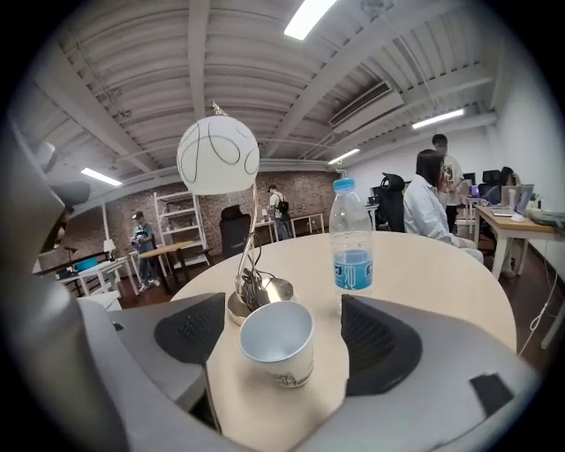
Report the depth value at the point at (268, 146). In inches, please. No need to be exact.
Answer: Looking through the camera, the point at (268, 146) is about 135 in away.
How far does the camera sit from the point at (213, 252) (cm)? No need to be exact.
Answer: The estimated depth of the point at (213, 252) from the camera is 367 cm.
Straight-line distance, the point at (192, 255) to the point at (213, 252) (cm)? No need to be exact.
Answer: The vector from the point at (192, 255) to the point at (213, 252) has a length of 61 cm.
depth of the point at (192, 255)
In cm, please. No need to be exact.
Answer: Measured from the camera, the point at (192, 255) is 339 cm away.
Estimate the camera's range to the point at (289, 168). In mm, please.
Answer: The camera sees the point at (289, 168) at a depth of 4588 mm.
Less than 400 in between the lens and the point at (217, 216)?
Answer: yes
